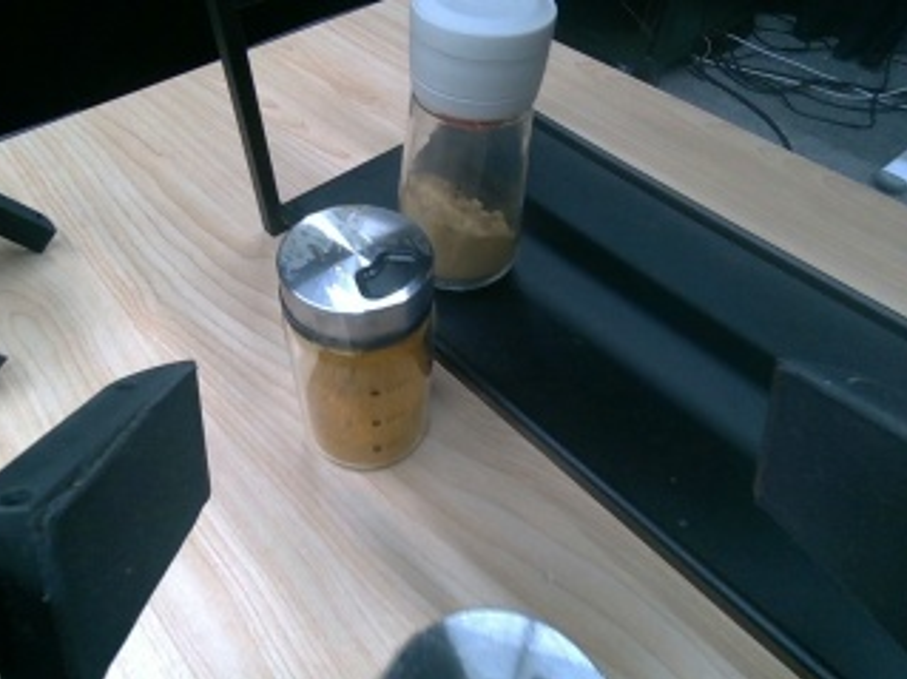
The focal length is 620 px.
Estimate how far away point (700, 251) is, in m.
0.357
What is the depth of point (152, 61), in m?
1.187
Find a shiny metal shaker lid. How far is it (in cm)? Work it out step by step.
Pixel: (356, 251)
Endpoints: (280, 276), (430, 276)
Size in pixels = 430 - 280 = 150 px
True size ~ 5.0 cm
Distance from the camera = focal length * true size / size in pixels = 620 * 5.0 / 150 = 20.7 cm
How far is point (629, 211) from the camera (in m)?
0.379
